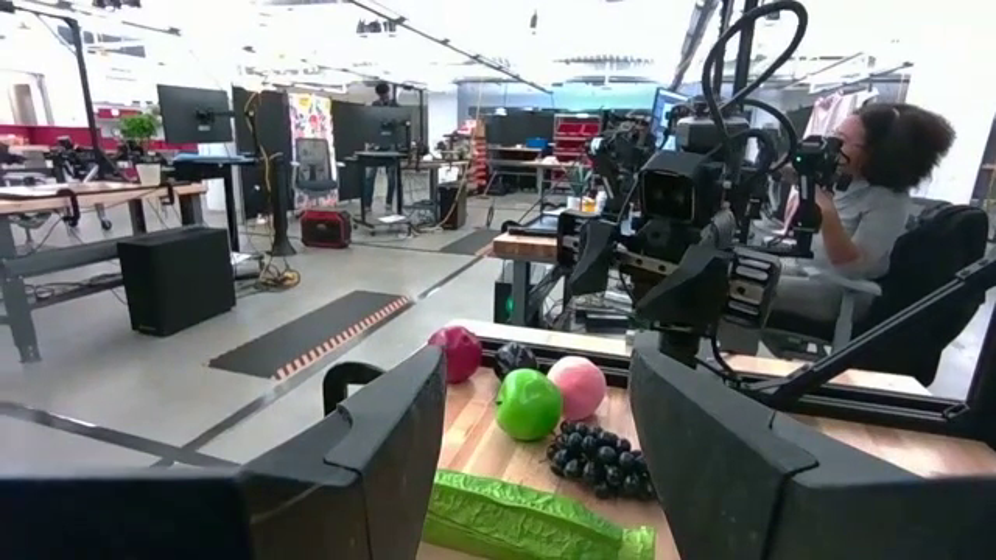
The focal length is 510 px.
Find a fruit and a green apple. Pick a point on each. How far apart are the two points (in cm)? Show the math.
Fruit: pixel (455, 339), depth ≈ 71.6 cm
Green apple: pixel (531, 402), depth ≈ 56.9 cm
Gap in the image plane ≈ 11.3 cm
Depth gap = 71.6 - 56.9 = 14.7 cm
Straight-line distance = sqrt(gap in the image plane^2 + depth gap^2) = sqrt(11.3^2 + 14.7^2) = 18.5 cm
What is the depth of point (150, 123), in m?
3.525
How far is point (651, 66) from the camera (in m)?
5.239
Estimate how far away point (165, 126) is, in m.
3.593
